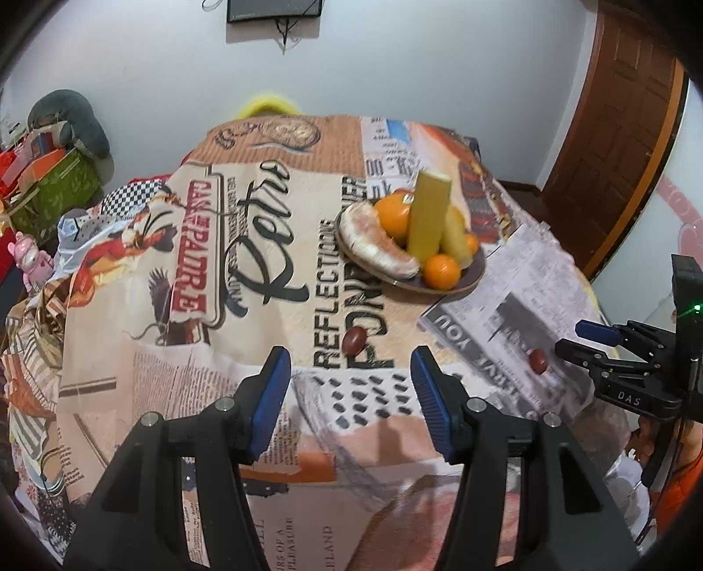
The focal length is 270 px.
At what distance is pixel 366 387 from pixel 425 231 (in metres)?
0.16

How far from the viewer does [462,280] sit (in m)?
0.28

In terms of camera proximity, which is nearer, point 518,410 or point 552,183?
point 518,410

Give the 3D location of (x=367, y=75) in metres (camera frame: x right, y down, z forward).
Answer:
(0.074, -1.001, 1.020)

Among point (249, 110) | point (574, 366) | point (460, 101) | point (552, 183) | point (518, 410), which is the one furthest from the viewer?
point (552, 183)

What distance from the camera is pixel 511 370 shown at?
229mm

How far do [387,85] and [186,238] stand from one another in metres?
1.29

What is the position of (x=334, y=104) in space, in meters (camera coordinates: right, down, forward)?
(-0.084, -0.871, 1.113)

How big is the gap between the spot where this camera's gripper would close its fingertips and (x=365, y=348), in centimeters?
10.9

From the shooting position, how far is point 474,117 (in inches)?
50.82

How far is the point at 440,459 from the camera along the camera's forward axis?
161mm

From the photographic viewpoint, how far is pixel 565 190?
60.64 inches

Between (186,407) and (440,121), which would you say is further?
(440,121)

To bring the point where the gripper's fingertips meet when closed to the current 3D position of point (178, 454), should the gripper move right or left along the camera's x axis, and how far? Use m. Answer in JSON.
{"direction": "left", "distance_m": 0.053}

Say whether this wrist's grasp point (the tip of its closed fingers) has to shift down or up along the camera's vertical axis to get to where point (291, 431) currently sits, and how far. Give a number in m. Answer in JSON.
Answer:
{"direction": "down", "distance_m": 0.076}

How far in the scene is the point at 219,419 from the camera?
66 mm

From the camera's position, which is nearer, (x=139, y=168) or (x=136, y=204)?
(x=136, y=204)

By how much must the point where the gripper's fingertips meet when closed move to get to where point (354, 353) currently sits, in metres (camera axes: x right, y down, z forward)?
(0.003, 0.027, 0.098)

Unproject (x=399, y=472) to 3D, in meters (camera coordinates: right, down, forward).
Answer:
(0.034, 0.135, 0.155)

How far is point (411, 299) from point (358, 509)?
0.21 metres

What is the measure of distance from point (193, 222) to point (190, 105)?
43.35 inches

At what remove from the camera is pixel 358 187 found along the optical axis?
0.42 meters

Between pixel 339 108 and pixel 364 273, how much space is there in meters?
1.20

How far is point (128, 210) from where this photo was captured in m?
0.55

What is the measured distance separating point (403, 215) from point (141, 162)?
4.739 feet

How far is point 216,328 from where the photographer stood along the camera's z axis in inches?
9.06

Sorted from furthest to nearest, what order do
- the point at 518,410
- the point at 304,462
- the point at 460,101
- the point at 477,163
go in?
1. the point at 460,101
2. the point at 477,163
3. the point at 518,410
4. the point at 304,462
